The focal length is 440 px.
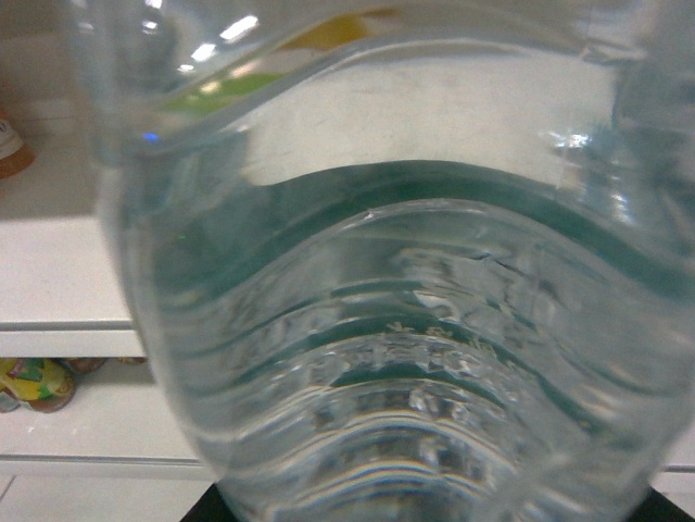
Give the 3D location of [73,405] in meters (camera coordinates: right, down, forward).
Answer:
(-0.429, 0.204, 0.652)

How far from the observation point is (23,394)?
592mm

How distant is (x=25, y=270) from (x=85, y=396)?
31.9cm

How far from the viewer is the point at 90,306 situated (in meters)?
0.38

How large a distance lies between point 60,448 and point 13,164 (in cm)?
39.1

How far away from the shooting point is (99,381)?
0.68 metres

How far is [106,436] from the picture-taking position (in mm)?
612

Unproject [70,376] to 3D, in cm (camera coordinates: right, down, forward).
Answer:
(-43.4, 16.1, 65.1)

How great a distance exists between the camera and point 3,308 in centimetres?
38.8

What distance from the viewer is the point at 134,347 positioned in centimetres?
36.5

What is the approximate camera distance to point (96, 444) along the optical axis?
23.86 inches

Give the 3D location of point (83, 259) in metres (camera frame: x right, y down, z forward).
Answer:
(-0.271, -0.011, 0.426)

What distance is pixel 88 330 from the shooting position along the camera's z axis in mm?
363

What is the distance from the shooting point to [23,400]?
605 millimetres
